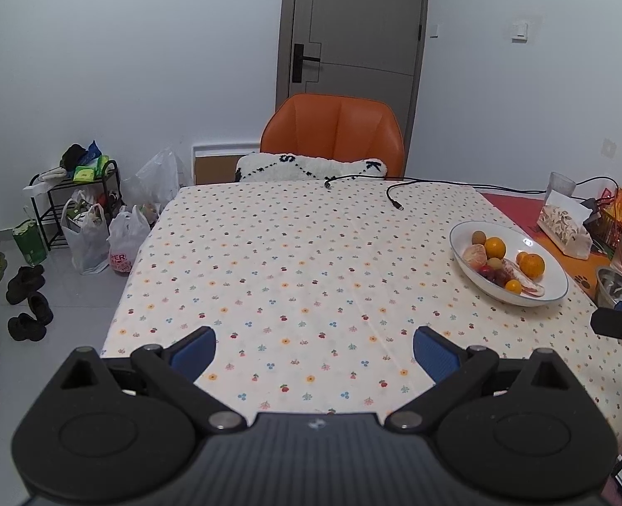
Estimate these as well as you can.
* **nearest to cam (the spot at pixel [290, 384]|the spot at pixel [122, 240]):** the spot at pixel [290, 384]
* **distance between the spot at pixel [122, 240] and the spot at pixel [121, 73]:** 97.4 centimeters
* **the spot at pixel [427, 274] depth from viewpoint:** 40.1 centimeters
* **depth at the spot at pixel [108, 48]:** 118.4 centimeters
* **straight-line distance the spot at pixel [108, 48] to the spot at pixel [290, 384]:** 195.4 centimeters
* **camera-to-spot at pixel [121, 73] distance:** 130.2 centimeters
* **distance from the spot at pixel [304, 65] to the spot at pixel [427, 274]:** 156.6 centimeters
